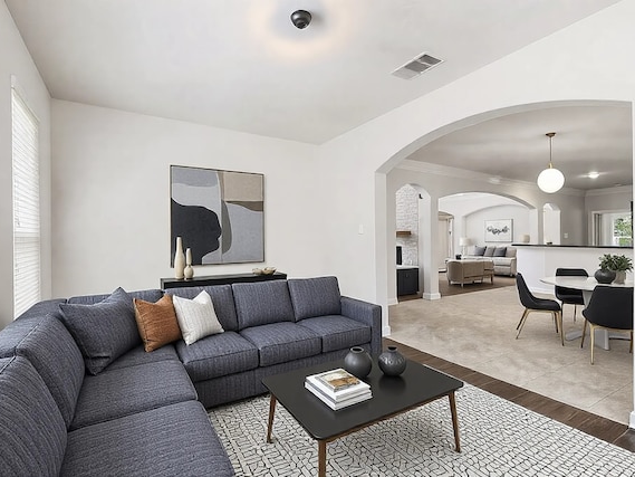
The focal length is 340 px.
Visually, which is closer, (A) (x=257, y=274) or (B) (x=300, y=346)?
(B) (x=300, y=346)

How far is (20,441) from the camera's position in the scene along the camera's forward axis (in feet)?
3.13

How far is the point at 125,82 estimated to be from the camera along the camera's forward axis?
3255 millimetres

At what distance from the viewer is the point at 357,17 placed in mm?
2322

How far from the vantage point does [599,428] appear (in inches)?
86.3

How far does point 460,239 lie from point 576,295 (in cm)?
837

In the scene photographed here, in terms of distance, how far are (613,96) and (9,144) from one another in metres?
4.00

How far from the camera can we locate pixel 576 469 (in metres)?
1.80

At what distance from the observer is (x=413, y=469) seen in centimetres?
180

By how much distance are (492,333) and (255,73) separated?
4.09 m

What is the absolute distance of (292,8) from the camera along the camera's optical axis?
2.23m

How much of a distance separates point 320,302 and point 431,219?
4343 mm

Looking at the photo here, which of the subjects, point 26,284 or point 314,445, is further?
point 26,284

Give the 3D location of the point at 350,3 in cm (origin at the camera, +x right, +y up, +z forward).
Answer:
(22, 151, 219)

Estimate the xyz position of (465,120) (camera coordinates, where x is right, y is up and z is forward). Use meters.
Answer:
(1.42, 1.13, 3.25)

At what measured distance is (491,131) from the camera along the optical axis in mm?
4808

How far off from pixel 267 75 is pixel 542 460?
137 inches

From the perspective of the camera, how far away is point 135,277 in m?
4.03

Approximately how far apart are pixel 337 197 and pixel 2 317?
152 inches

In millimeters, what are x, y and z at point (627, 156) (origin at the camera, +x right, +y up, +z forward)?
(5808, 1525, 6407)

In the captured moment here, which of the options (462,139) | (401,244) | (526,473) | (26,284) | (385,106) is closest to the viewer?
(526,473)

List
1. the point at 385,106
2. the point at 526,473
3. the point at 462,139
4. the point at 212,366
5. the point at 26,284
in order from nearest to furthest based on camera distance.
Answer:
the point at 526,473
the point at 212,366
the point at 26,284
the point at 385,106
the point at 462,139

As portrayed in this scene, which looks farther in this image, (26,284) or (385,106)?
(385,106)
